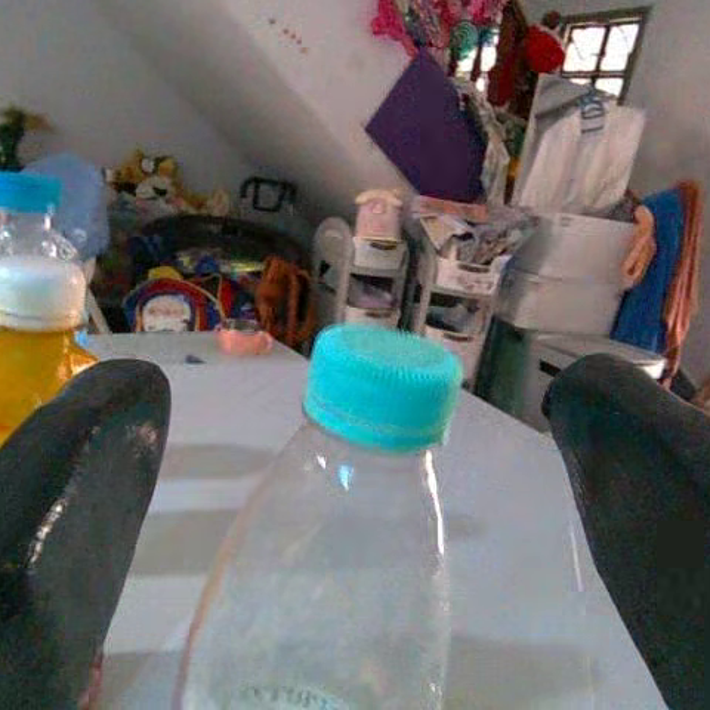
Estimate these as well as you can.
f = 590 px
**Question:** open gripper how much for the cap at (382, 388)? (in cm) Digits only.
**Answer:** 2.6

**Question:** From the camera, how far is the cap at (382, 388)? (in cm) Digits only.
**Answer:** 9.9

